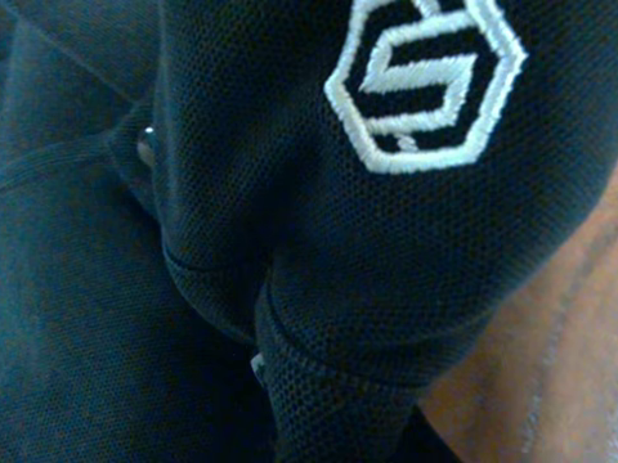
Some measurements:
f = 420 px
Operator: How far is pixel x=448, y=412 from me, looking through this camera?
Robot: 10.0 cm
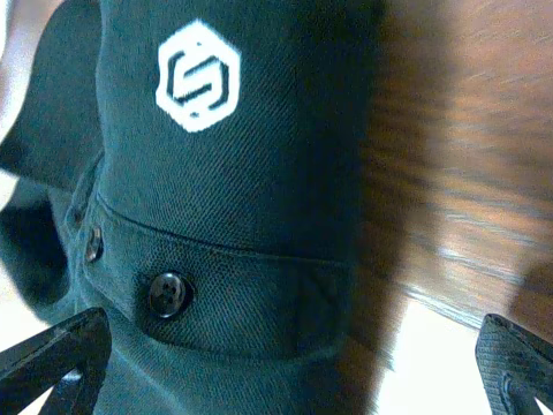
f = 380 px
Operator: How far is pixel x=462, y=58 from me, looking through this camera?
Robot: 11.2 cm
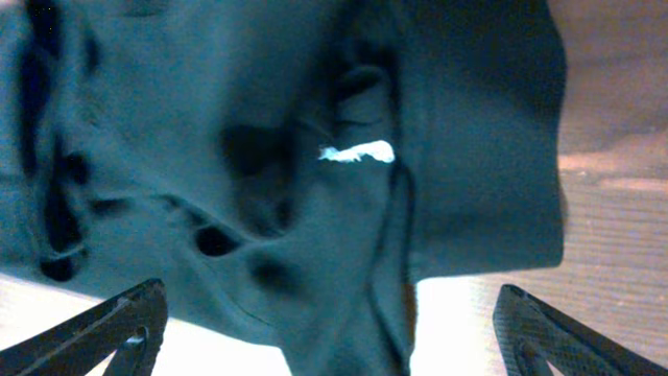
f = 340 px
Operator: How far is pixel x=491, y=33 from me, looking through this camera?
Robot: 14.6 cm
